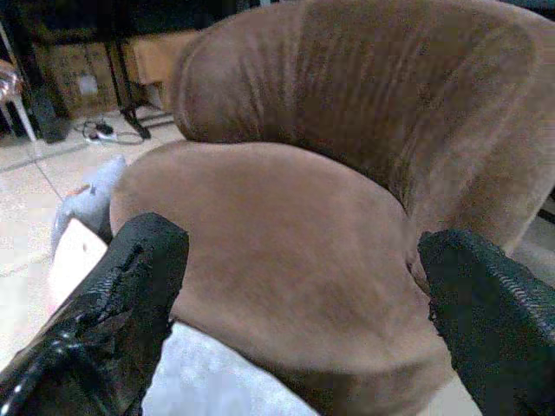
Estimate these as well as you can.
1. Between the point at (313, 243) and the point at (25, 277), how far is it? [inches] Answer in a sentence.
The real-world distance between the point at (25, 277) and the point at (313, 243) is approximately 36 inches.
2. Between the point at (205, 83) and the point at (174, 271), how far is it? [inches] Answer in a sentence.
The real-world distance between the point at (174, 271) and the point at (205, 83) is approximately 33 inches.
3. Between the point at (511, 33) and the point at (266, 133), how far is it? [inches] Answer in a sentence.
The real-world distance between the point at (266, 133) and the point at (511, 33) is approximately 21 inches.
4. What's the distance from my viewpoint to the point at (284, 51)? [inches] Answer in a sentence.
The camera is separated from the point at (284, 51) by 33 inches.
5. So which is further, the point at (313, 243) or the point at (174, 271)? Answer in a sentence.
Between the point at (313, 243) and the point at (174, 271), the more distant from the lens is the point at (313, 243).
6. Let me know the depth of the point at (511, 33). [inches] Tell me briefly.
The point at (511, 33) is at a depth of 21 inches.
